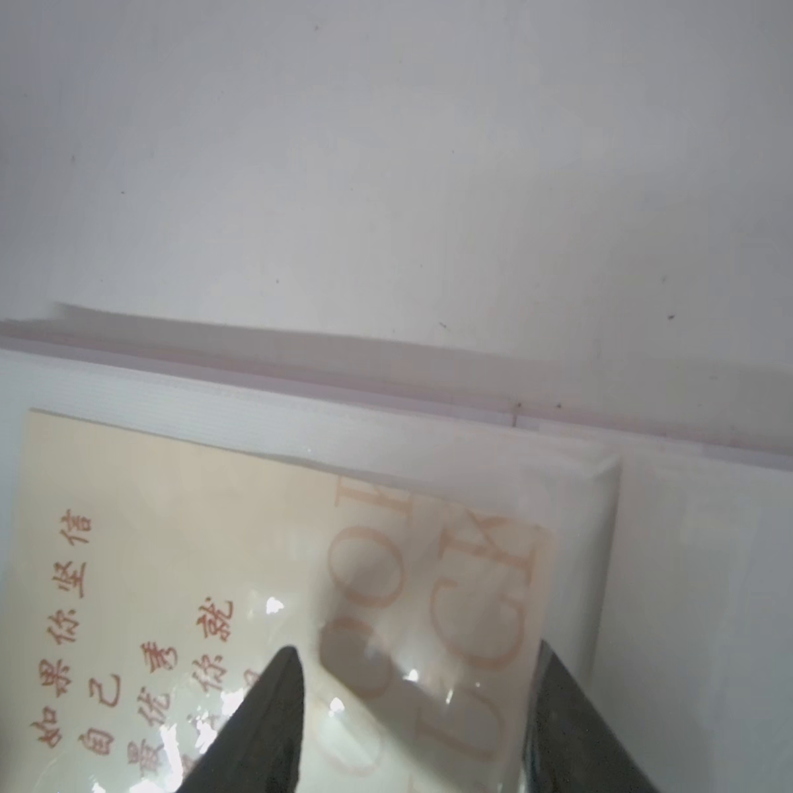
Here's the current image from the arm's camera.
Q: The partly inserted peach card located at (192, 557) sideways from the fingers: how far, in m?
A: Left: 0.051 m.
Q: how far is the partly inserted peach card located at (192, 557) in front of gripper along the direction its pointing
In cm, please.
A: 2.8 cm.
